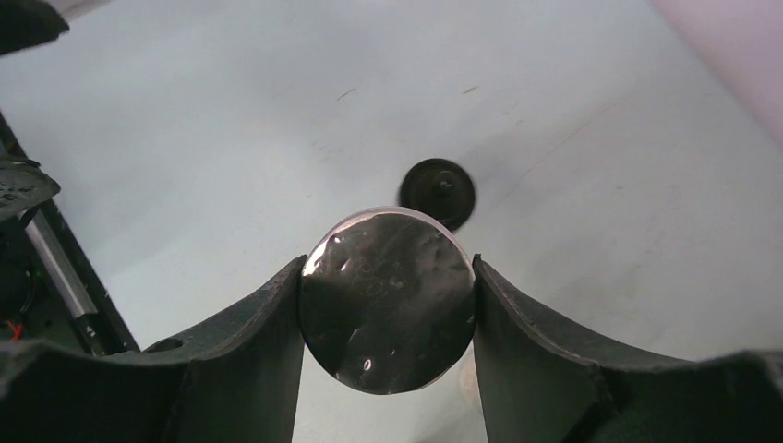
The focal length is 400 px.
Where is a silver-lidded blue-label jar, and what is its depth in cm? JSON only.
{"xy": [388, 300], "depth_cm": 11.9}
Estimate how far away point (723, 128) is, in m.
0.46
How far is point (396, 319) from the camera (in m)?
0.12
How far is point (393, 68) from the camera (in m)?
0.45
